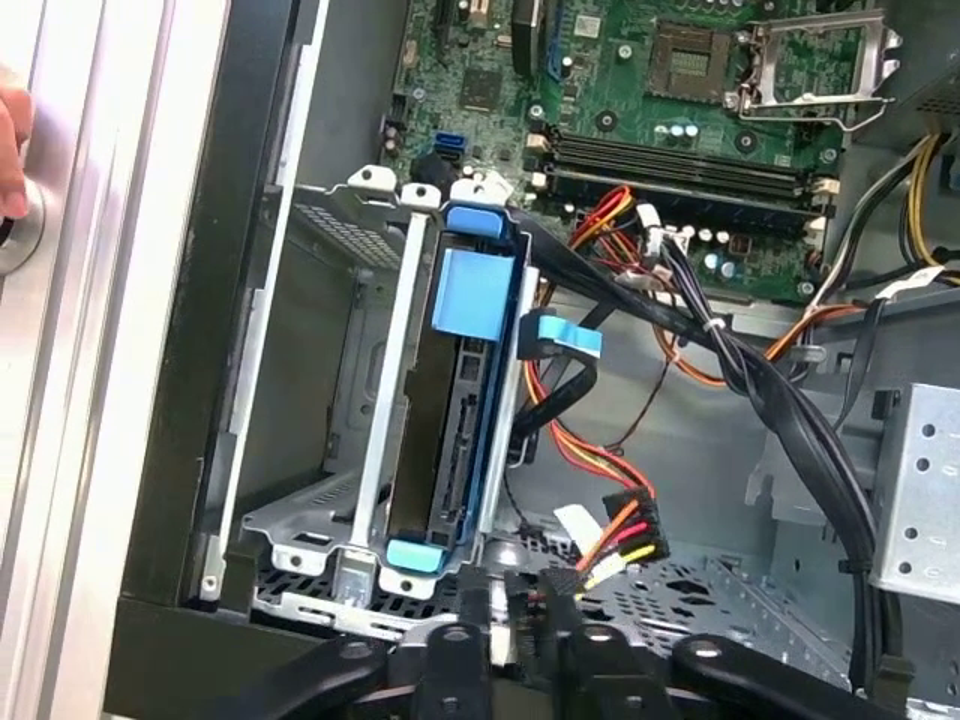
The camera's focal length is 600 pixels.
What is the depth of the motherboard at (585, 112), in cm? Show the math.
Actual size ≈ 24.3 cm
Edges: (398, 77), (840, 161)
Apparent size = sqrt((840 - 398)^2 + (161 - 77)^2) = 450 px
Distance from the camera = focal length * actual size / apparent size = 600 * 24.3 / 450 = 32.4 cm
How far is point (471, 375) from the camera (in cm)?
19.1
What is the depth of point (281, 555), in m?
0.186
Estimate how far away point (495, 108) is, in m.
0.328
